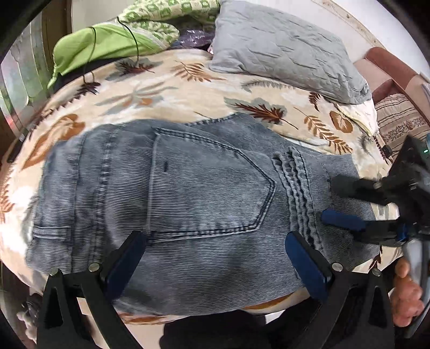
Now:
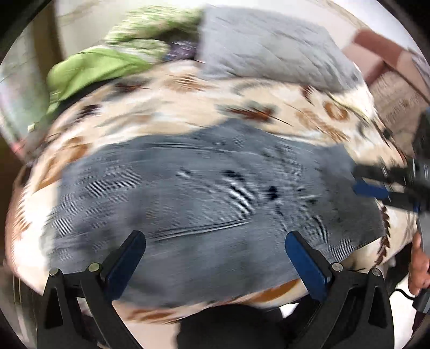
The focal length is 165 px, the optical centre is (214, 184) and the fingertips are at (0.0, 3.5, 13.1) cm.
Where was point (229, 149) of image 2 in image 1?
[239, 147]
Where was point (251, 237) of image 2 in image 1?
[256, 246]
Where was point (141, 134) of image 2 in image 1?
[143, 117]
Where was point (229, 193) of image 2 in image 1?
[237, 195]
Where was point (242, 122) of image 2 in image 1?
[252, 120]
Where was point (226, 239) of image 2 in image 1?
[230, 246]
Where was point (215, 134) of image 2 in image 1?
[224, 128]
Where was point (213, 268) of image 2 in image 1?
[215, 278]
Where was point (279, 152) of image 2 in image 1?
[289, 157]
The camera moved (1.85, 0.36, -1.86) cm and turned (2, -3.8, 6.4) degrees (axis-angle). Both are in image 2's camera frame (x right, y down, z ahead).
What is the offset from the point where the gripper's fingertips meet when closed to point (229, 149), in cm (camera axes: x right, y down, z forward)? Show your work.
In image 1: (239, 147)
Lens distortion: small
Corrected for the turn = (239, 147) rotated by (-2, 3.8, -6.4) degrees = (246, 149)
Parallax in x = 246 - 229 = 17 px
Pixels from centre = 246 - 214 = 32 px
Depth = (focal length * move right - pixels from centre * move ahead) / parallax = (165 * 1.85 - 32 * (-1.86)) / 17 = (305.25 - (-59.52)) / 17 = 364.77 / 17 = 21.5 cm
Right of the camera = (x - centre x) * depth / focal length = (229 - 214) * 21.5 / 165 = 2.0 cm
Down from the camera = (y - centre y) * depth / focal length = (149 - 184) * 21.5 / 165 = -4.6 cm
Offset = (right, down, depth) - fingertips = (2.0, -4.6, 21.5) - (0.0, 3.5, 13.1) = (2.0, -8.1, 8.4) cm
Is that point where the fingertips would close? no
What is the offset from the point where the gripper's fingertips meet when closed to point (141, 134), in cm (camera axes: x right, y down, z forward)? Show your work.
In image 1: (143, 117)
Lens distortion: too large to triangulate
Estimated depth ≈ 25.6 cm
Right of the camera ≈ -12.6 cm
Down from the camera ≈ -8.7 cm
Offset = (right, down, depth) - fingertips = (-12.6, -8.7, 25.6) - (0.0, 3.5, 13.1) = (-12.6, -12.2, 12.5) cm
Is that point where the fingertips would close? no
